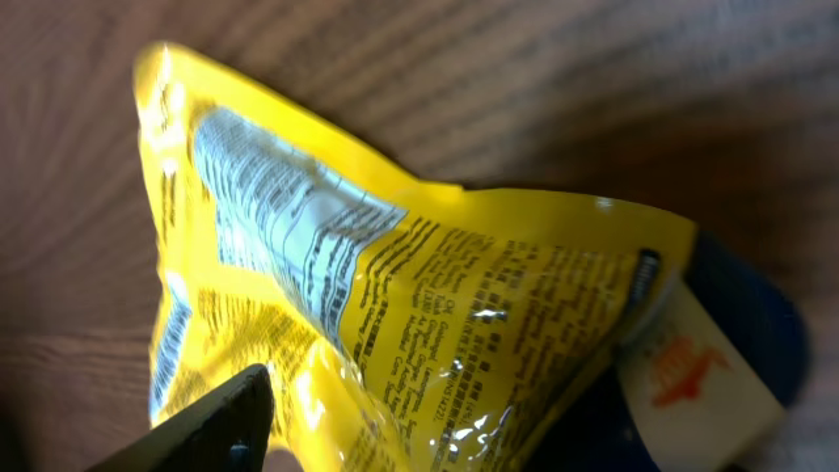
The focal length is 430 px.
Horizontal and vertical move so the jaws point at the packet?
Answer:
right: 0.2 inches / up: 1.0 inches
